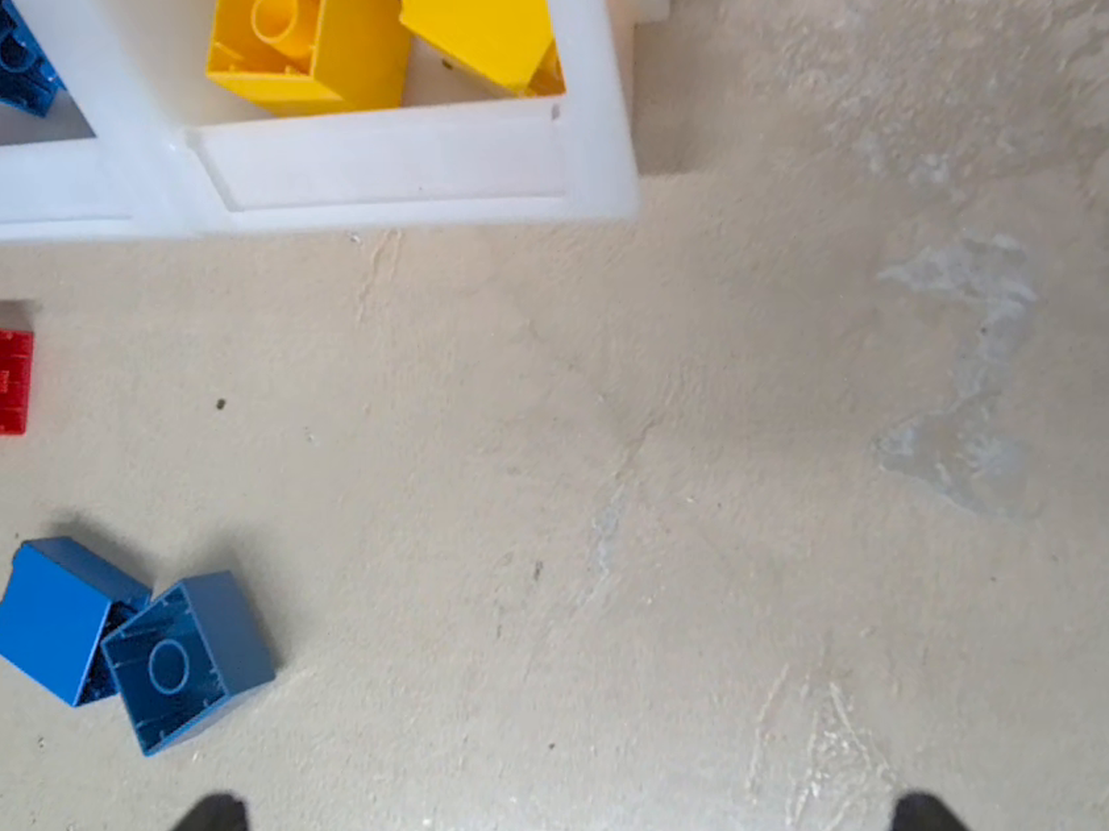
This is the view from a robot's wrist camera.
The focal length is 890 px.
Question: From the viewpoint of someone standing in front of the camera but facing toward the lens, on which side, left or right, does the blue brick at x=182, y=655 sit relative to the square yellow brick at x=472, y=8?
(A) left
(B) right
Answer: B

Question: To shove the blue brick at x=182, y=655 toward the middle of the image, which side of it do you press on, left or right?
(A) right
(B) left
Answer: B

